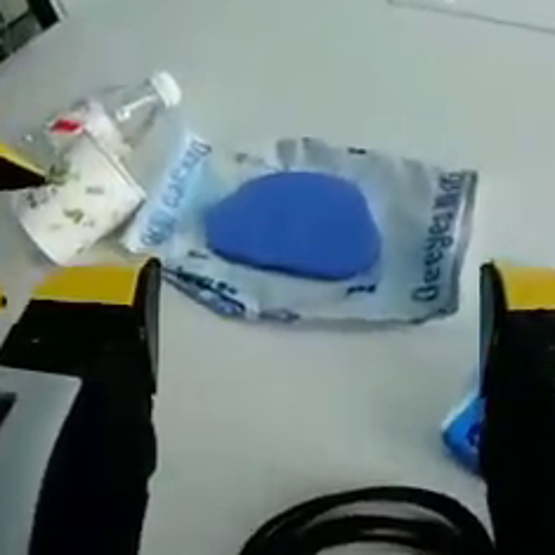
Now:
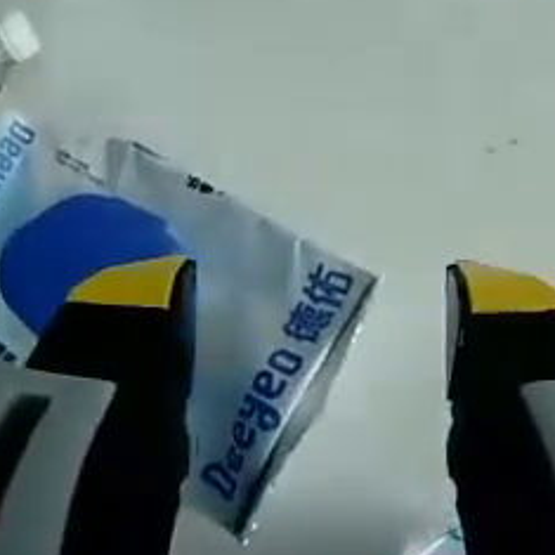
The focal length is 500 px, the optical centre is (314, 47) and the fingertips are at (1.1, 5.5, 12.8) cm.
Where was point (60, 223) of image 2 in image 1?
[257, 192]
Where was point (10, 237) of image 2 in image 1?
[207, 214]
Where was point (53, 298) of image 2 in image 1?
[268, 237]
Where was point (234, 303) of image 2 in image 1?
[396, 206]
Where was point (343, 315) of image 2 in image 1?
[465, 192]
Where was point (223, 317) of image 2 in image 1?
[395, 213]
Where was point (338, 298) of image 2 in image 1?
[459, 185]
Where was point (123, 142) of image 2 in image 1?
[292, 139]
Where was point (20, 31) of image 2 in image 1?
[168, 83]
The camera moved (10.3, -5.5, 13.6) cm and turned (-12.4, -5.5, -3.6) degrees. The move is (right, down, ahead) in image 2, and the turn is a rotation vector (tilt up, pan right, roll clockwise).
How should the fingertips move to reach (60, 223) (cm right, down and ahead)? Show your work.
In image 1: (257, 192)
Lens distortion: too large to triangulate
Depth ≈ 19.3 cm
Right of the camera ≈ -11.4 cm
Down from the camera ≈ 7.9 cm
Offset = (right, down, depth) − fingertips = (-11.4, 7.9, 19.3) − (1.1, 5.5, 12.8) = (-12.5, 2.4, 6.5) cm
Between the fingers? no
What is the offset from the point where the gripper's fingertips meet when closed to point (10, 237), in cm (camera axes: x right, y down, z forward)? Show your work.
In image 1: (207, 214)
Lens distortion: too large to triangulate
Depth ≈ 19.3 cm
Right of the camera ≈ -14.5 cm
Down from the camera ≈ 9.1 cm
Offset = (right, down, depth) − fingertips = (-14.5, 9.1, 19.3) − (1.1, 5.5, 12.8) = (-15.6, 3.6, 6.5) cm
Between the fingers? no
